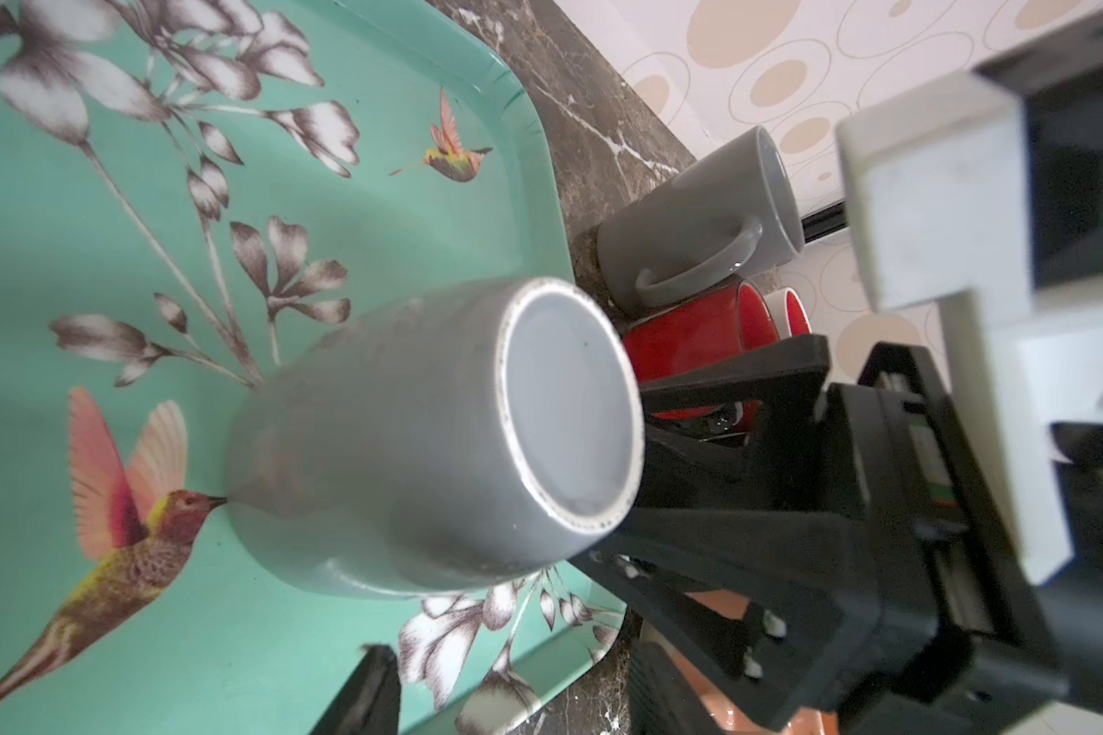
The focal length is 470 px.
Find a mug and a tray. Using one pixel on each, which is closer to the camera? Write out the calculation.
Mug: pixel (713, 228), depth ≈ 28.6 cm
Tray: pixel (36, 198), depth ≈ 12.3 cm
Compare the depths: 12.3 < 28.6
Answer: tray
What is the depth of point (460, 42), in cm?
25.2
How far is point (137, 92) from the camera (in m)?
0.146
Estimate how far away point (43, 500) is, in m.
0.113
